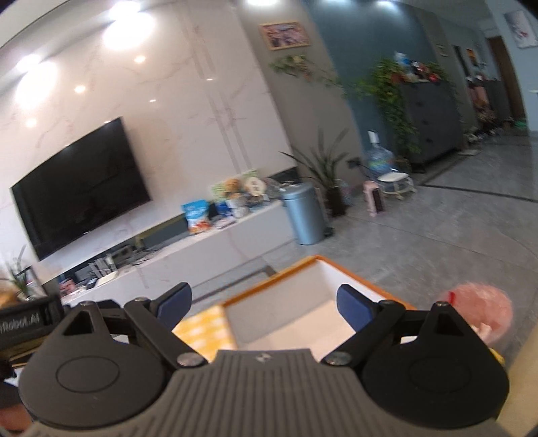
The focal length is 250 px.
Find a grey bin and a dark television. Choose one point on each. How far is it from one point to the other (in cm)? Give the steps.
Grey bin: at (304, 213), depth ≈ 164.8 cm
Dark television: at (81, 183), depth ≈ 147.0 cm
Offset in the image plane ≈ 161.5 cm
Depth offset = 164.8 - 147.0 = 17.8 cm
Total distance = √(offset in the image plane² + depth offset²) = √(161.5² + 17.8²) = 162.5 cm
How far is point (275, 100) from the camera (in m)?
1.91
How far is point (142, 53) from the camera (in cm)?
148.2
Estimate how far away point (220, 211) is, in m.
1.90
